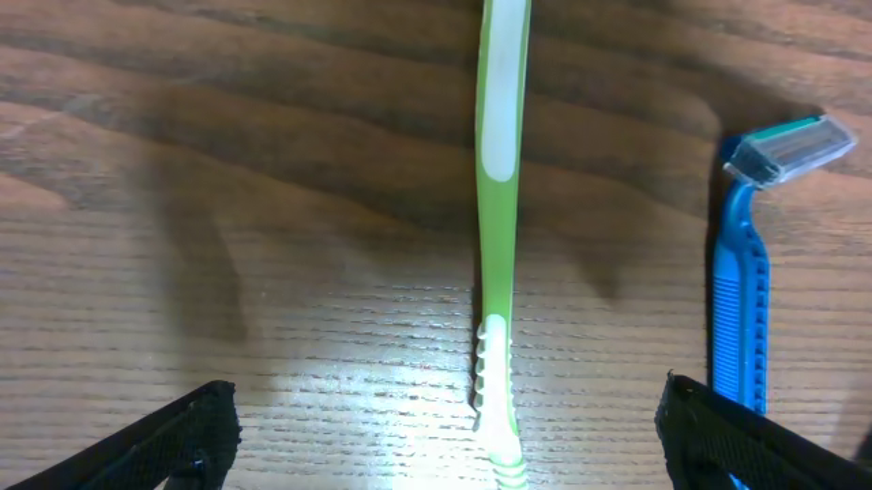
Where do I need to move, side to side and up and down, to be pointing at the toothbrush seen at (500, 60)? Translate 1.4 cm right and 6.6 cm up.
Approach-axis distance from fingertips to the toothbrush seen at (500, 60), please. Approx. 3.1 cm.
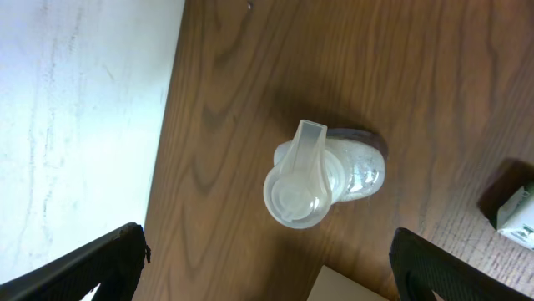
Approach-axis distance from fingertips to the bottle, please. Approx. 7.6 cm.
